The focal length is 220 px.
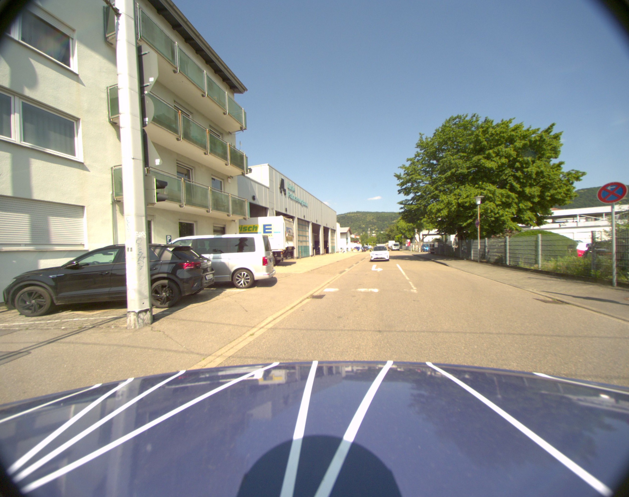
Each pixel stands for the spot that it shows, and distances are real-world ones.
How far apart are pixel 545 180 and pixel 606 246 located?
1173 cm

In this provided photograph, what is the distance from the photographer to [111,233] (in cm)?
772

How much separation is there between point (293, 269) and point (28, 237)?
11464mm

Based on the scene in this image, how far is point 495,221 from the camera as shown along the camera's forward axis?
51.7ft

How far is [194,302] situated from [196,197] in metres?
5.41

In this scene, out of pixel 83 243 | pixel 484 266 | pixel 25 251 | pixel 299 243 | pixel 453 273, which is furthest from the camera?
pixel 299 243

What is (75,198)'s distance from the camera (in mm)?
6808

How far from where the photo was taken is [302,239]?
2736cm

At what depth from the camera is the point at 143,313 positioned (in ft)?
13.1

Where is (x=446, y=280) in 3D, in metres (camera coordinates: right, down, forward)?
(5.87, 1.32, 9.95)

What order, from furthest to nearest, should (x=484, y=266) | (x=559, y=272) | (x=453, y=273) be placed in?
(x=484, y=266)
(x=453, y=273)
(x=559, y=272)

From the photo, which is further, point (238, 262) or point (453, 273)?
point (453, 273)

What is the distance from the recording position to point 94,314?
5514 millimetres

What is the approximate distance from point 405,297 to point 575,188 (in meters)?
18.1

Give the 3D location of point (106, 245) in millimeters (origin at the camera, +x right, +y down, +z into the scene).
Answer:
(-7179, -198, 7578)

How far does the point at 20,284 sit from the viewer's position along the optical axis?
15.5 feet

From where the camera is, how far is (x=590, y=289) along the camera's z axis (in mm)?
6735

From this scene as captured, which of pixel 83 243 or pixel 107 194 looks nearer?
pixel 83 243

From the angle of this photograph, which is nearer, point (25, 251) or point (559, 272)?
point (25, 251)

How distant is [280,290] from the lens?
8194 mm

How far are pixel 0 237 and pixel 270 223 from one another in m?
11.4

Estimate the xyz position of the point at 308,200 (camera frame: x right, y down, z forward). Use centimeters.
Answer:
(-100, -663, 2887)

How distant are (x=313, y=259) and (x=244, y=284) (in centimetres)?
1798
